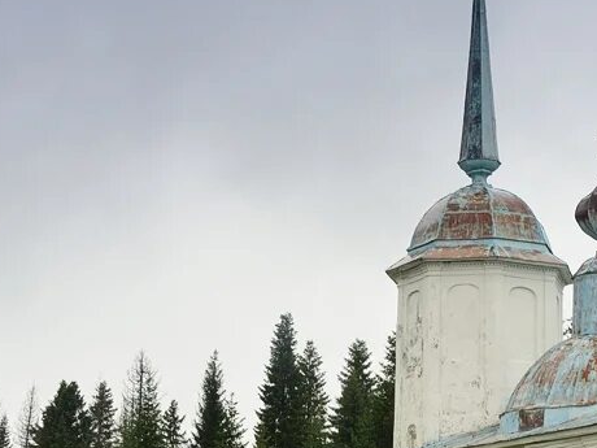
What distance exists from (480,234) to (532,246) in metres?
1.17

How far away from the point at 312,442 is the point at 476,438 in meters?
28.9

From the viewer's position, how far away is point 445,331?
30465 mm

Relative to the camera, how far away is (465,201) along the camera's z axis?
3165cm

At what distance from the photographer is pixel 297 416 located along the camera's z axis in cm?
6196

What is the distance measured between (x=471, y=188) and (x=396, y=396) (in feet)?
15.8

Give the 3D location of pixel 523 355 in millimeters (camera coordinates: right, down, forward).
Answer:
(4633, 2703, 30273)

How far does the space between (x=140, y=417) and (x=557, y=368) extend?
1638 inches

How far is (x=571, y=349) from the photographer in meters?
25.9

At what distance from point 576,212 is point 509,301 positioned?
9.20 feet

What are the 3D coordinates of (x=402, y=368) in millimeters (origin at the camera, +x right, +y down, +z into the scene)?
(2206, 3049, 31276)

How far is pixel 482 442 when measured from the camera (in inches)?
1009

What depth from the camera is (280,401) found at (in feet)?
215

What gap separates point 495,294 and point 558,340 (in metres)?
1.88

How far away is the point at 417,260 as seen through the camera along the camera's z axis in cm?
3096

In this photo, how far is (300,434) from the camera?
60.3 meters

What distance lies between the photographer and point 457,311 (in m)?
30.5

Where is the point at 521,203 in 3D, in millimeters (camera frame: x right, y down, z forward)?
(4804, -452, 31835)
